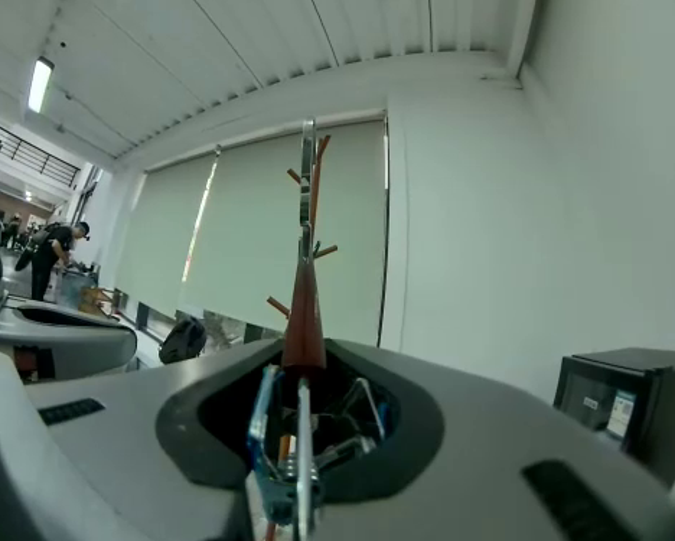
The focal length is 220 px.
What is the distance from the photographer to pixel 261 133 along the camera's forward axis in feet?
5.616

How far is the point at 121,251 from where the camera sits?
7.773 feet

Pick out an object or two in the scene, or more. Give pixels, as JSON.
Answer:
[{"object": "stand", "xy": [316, 168]}, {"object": "hanger", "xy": [305, 296]}]

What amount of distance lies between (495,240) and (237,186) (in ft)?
6.564

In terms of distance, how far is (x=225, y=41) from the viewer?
971 mm

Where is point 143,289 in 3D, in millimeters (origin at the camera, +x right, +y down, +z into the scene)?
(-2303, 313, 2029)

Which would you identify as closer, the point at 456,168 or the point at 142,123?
the point at 456,168

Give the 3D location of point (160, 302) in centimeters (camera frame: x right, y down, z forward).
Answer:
(-185.5, 40.7, 188.6)

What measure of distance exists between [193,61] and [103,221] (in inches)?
131.31

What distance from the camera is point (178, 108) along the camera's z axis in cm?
164.2

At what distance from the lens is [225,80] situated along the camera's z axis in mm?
1358

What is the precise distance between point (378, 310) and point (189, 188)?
237.0 centimetres

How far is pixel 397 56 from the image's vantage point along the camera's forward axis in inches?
45.39

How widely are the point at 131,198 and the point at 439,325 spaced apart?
421.9 cm

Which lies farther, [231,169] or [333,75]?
[231,169]

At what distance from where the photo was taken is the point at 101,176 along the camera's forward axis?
2.581 meters

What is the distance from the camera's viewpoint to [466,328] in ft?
3.234
